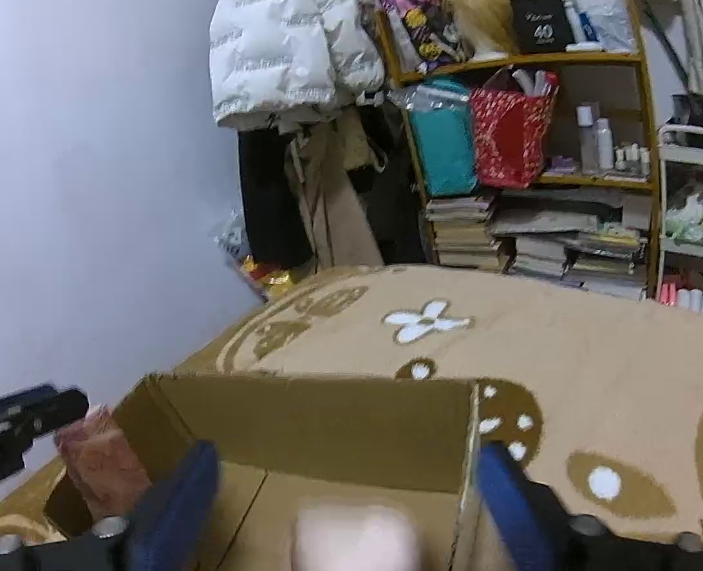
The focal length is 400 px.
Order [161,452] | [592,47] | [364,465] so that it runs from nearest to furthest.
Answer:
[364,465] < [161,452] < [592,47]

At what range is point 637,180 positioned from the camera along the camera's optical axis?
779mm

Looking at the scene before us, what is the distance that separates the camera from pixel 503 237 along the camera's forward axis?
109.7 cm

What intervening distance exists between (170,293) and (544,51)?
4.264 feet

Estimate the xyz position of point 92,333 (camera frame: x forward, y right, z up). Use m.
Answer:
(1.026, -0.794, -0.123)

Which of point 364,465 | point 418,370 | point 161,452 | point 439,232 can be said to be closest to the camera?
point 364,465

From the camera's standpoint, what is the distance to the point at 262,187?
113.7 cm

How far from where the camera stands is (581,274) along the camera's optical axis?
100.3 cm

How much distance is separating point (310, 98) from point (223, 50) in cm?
26.5

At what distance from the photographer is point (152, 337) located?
1.176 m

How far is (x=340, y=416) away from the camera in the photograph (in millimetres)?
227

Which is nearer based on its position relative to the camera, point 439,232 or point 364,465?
point 364,465

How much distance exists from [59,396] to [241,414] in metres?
0.134

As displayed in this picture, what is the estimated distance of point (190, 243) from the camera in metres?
1.244

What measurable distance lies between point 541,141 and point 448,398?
0.892 m

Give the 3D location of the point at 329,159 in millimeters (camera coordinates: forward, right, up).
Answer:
(1159, -64, 381)

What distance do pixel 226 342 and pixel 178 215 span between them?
0.801 metres

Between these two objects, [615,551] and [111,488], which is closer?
[615,551]

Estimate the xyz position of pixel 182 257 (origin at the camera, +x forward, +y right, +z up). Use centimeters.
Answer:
(122.7, -55.4, 10.5)

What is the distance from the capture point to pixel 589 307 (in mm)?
399

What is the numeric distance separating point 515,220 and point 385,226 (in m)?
0.403

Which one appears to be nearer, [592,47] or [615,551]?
[615,551]

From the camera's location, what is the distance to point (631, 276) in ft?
2.993
